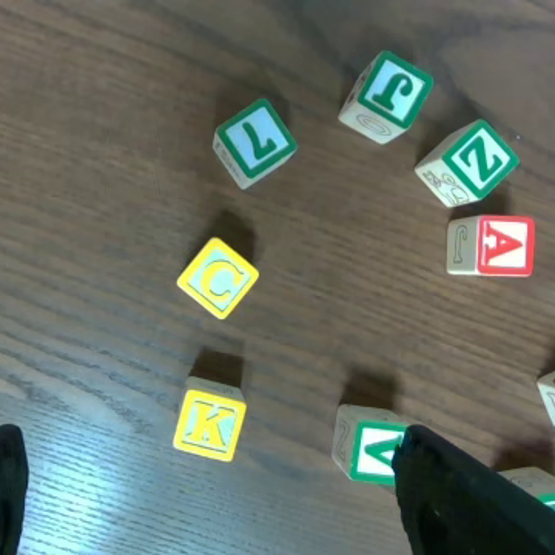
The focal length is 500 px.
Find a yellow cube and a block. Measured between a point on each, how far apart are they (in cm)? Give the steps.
Yellow cube: pixel (219, 278), depth ≈ 24.3 cm
Block: pixel (380, 110), depth ≈ 24.5 cm
Gap in the image plane ≈ 11.4 cm
Depth gap = 24.5 - 24.3 = 0.2 cm
Distance = sqrt(gap in the image plane^2 + depth gap^2) = sqrt(11.4^2 + 0.2^2) = 11.4 cm
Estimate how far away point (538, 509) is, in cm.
6.4
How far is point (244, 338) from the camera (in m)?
0.274
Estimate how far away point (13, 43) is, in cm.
26.8
